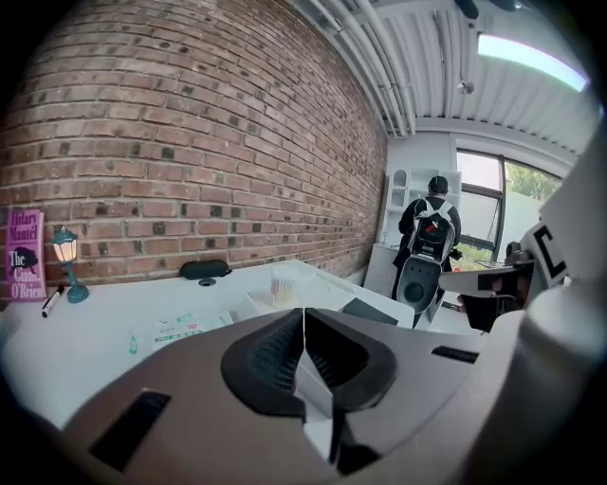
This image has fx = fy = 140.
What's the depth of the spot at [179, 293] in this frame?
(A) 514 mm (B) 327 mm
(B)
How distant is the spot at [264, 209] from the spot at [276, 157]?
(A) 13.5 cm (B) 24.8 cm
(B)
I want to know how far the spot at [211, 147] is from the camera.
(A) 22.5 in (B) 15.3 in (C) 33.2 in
(B)
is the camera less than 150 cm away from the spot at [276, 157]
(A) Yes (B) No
(A)
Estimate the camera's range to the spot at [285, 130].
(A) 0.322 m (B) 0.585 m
(B)
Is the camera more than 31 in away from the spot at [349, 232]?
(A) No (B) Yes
(B)
